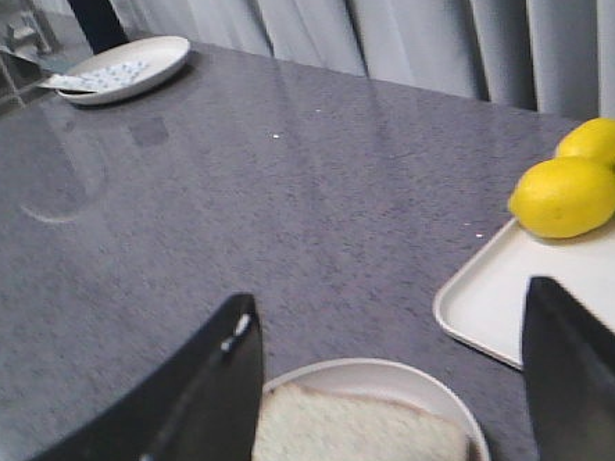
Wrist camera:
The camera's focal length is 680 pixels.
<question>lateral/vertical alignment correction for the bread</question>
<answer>3.7 cm to the left / 21.7 cm down</answer>
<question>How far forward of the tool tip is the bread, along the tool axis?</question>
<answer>20.1 cm</answer>
